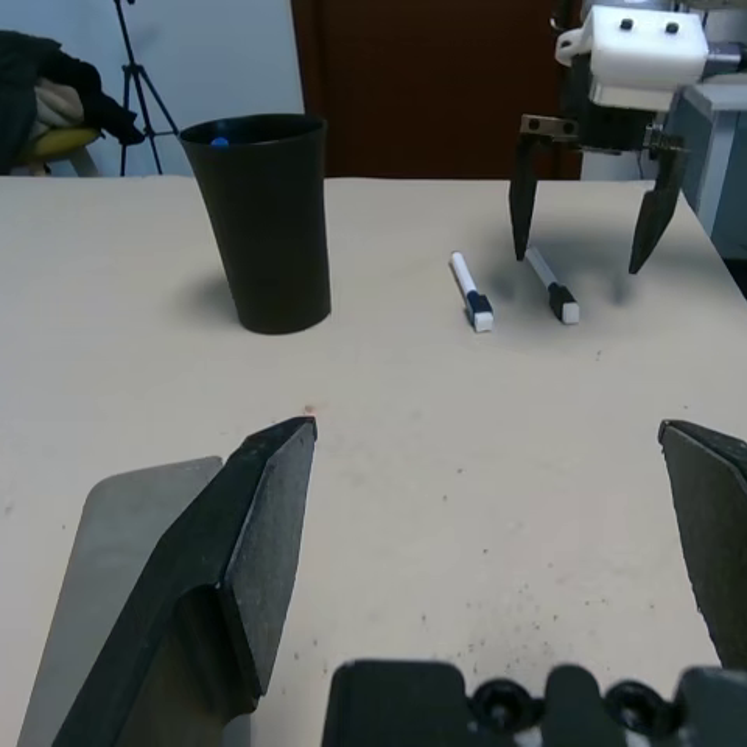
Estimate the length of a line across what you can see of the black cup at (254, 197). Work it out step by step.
True span ≈ 13.4 cm
Opposite edges: (252, 115), (259, 332)
Apparent span = √((259 - 252)² + (332 - 115)²) = 217 px
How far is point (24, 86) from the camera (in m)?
1.26
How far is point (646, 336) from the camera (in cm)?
35.9
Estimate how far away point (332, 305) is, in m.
0.41
